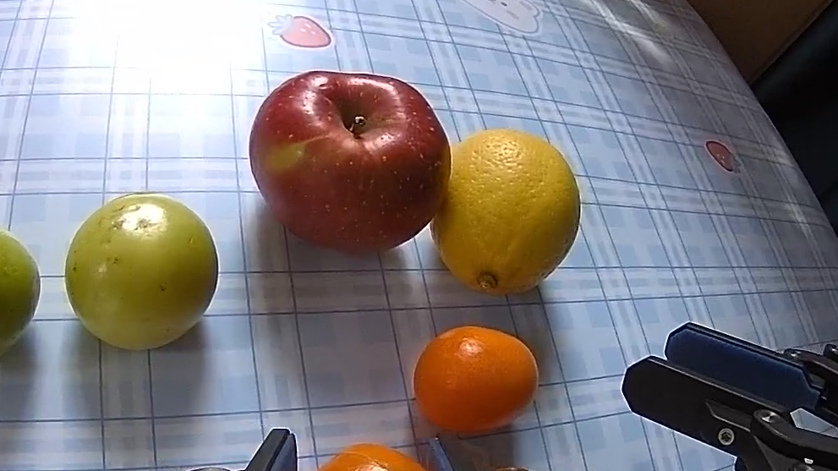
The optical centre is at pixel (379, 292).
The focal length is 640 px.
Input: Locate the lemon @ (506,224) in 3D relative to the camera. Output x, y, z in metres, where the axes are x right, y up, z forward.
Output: (0.047, 0.025, 0.209)
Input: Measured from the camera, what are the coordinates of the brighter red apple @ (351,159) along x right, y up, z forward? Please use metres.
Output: (-0.004, 0.042, 0.188)
